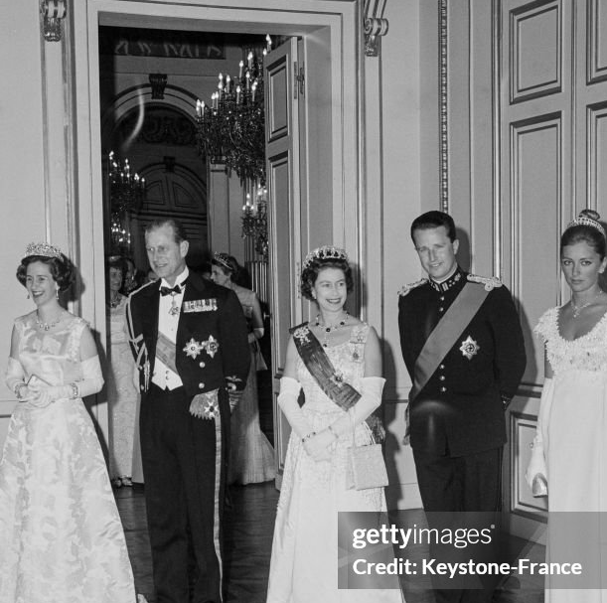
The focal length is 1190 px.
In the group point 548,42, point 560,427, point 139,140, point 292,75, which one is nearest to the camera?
point 560,427

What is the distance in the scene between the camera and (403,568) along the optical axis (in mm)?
5024

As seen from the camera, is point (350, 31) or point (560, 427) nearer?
point (560, 427)

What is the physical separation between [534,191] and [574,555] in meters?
2.24

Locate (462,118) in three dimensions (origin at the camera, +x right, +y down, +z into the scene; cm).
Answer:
(77, -88, 591)

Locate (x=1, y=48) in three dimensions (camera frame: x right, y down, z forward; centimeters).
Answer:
(-141, -118, 559)

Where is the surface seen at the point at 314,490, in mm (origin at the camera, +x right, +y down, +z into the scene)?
(35, 594, 3736)

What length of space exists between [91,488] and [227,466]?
0.48 m

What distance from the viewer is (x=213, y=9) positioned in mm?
5947

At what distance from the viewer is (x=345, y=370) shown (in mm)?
3741

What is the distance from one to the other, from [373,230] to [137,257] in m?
7.14

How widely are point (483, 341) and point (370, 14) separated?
9.18 ft

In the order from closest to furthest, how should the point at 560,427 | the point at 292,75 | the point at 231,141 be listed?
the point at 560,427, the point at 292,75, the point at 231,141

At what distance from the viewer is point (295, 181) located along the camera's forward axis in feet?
21.6

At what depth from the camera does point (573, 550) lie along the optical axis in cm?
355

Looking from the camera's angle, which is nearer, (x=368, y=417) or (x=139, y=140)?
(x=368, y=417)

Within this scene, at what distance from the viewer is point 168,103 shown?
1220 centimetres

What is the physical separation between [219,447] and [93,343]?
59cm

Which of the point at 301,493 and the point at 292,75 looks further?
the point at 292,75

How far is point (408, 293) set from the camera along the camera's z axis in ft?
13.0

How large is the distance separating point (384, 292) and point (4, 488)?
2.72 meters

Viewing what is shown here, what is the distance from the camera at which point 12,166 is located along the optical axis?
5568 mm

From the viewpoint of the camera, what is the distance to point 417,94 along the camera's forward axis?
6292mm
